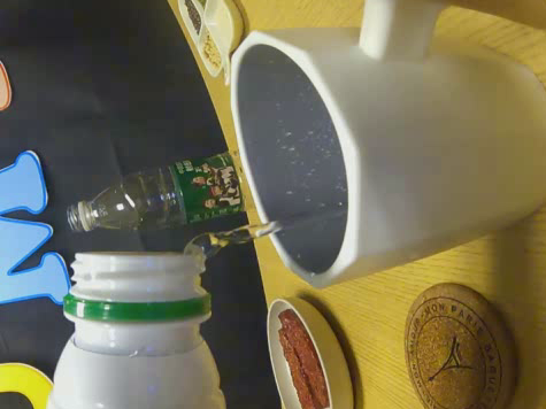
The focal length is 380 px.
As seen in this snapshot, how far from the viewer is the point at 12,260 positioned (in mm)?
613

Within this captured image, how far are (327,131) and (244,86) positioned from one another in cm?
3.2

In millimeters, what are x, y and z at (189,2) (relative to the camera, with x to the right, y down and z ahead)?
(-80, -320, 440)

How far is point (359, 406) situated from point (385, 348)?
83mm

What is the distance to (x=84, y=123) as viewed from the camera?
2.320 ft

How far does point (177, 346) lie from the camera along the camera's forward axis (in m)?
0.087

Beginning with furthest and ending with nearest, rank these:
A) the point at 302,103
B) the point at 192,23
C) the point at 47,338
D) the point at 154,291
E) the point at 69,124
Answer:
the point at 69,124 > the point at 47,338 > the point at 192,23 > the point at 302,103 > the point at 154,291

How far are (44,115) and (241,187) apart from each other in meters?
0.639

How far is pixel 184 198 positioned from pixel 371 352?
0.190m

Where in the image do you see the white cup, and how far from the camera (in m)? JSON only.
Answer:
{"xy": [393, 148], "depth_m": 0.062}

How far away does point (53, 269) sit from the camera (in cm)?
62.6

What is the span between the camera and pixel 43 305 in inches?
23.79

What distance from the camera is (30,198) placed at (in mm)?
651

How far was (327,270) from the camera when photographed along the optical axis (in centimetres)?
7.5

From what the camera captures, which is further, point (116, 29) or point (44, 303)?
point (116, 29)

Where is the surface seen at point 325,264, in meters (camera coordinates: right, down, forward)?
(0.011, 0.014, 0.079)

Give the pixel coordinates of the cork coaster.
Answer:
[459,356]

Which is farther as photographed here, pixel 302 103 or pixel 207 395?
pixel 302 103

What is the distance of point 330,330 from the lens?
281mm
